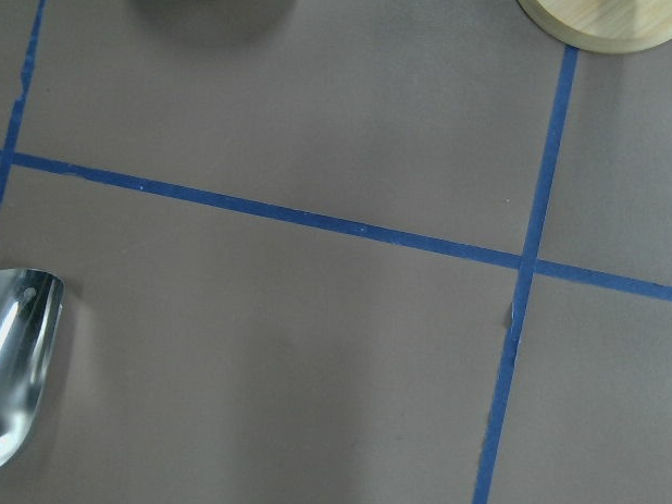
What's the camera depth reading for point x=540, y=250, in centimetres? -> 35.2 centimeters
What's the camera depth reading for point x=179, y=461, in centimetres? -> 36.9 centimeters
What's the camera depth reading for point x=525, y=462, in centimetres? -> 34.8 centimeters
What's the camera depth reading for point x=175, y=234, in centimetres? -> 37.7 centimeters
What's the camera depth reading for point x=412, y=365, in centimetres? -> 35.7 centimeters
